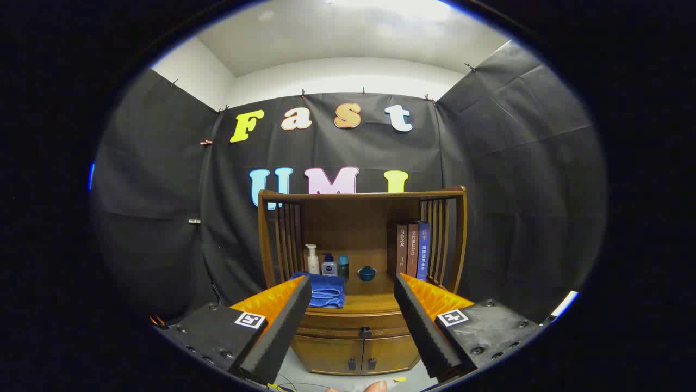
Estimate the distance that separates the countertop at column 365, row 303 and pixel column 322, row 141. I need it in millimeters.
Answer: 1042 millimeters
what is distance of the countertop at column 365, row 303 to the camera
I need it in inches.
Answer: 18.8 inches
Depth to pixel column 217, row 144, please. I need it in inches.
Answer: 42.2 inches
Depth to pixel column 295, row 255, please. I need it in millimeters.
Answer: 685 millimeters
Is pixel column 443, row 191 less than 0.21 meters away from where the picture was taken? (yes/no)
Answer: No
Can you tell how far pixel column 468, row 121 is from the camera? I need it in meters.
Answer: 0.875 meters
